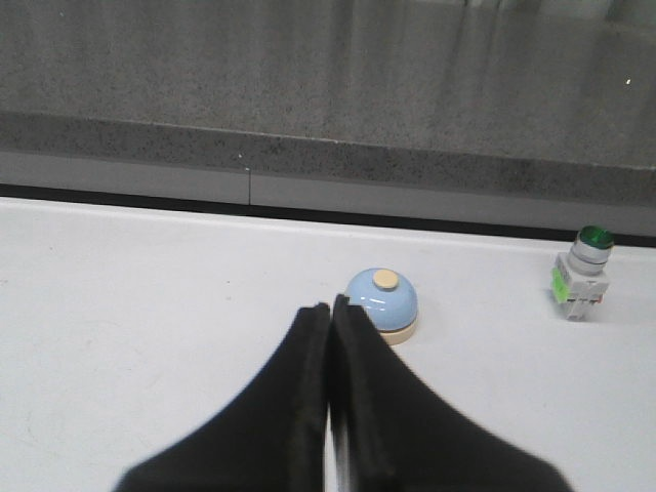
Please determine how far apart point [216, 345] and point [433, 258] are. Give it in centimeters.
It's about 21.9 cm.
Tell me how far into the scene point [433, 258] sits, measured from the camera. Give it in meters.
I'd say 0.482 m.
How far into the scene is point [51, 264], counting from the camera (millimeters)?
About 429 mm.
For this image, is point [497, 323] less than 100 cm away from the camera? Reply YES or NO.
YES.
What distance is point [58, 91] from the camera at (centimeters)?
The depth is 48.3 cm.
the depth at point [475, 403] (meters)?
0.356 m, roughly.
